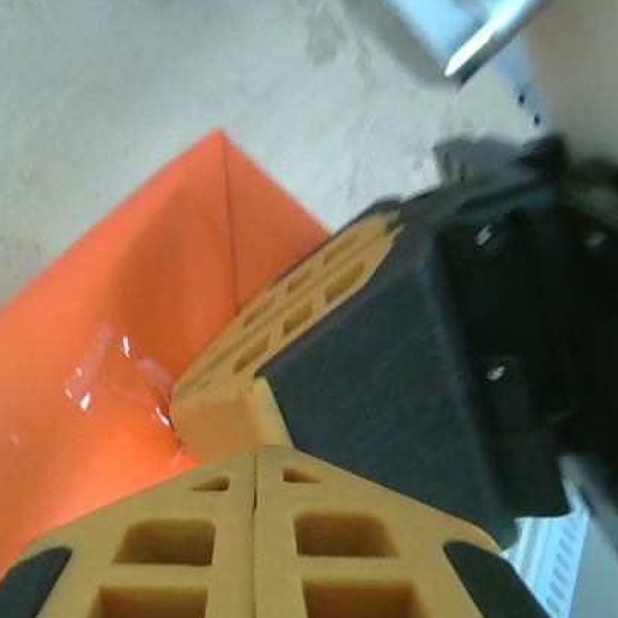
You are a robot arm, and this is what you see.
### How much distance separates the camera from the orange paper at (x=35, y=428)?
12.0 cm or so.

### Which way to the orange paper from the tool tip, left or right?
Looks like left.

